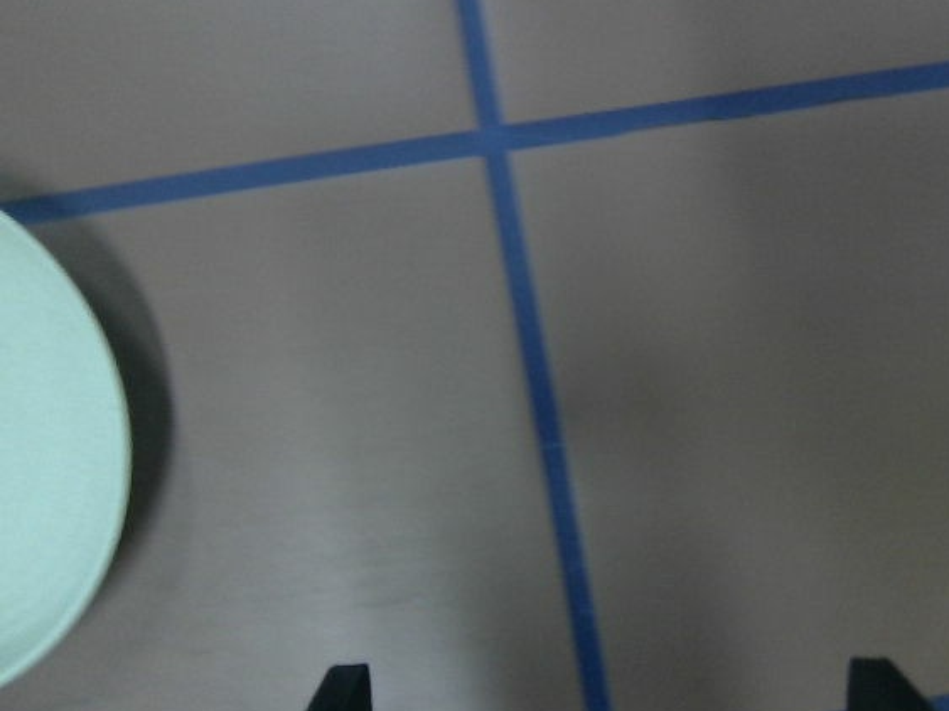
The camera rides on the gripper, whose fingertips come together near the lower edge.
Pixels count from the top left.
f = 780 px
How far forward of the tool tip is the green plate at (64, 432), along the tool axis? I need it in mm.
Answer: 139 mm
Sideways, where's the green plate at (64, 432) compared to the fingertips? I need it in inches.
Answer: 8 in to the left
